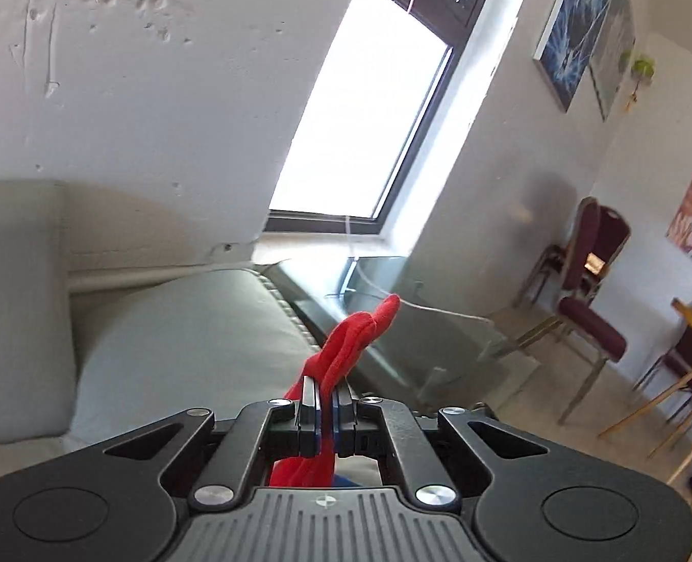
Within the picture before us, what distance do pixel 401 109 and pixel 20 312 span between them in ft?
3.084

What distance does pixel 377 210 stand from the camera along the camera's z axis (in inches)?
42.57

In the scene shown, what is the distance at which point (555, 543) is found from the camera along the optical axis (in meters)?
0.042

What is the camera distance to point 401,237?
3.551 feet

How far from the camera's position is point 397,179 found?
3.434 feet

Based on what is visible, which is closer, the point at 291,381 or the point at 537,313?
the point at 291,381

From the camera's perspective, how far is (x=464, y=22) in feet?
2.756

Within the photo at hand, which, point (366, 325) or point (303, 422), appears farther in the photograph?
point (366, 325)

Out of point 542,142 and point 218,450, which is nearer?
point 218,450

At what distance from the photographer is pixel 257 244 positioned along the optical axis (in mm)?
764

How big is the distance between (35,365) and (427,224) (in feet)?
3.138

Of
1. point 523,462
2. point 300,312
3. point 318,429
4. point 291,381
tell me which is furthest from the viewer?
point 300,312

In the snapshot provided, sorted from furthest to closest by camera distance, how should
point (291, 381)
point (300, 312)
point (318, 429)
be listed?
point (300, 312), point (291, 381), point (318, 429)

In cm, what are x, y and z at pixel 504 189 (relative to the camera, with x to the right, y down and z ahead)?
(57.6, -33.2, 126.2)

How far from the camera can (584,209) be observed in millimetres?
1347

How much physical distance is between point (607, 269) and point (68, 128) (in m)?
2.774

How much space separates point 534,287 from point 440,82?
1.919 m

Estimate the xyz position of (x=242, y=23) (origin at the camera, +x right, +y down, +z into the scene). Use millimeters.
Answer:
(-139, -364, 428)

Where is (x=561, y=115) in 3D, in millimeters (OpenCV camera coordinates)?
(885, -680, 1259)

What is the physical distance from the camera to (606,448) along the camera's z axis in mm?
1362

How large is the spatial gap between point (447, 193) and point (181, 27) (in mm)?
813

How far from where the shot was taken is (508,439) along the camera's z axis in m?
0.079

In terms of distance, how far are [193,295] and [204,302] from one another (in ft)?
0.063
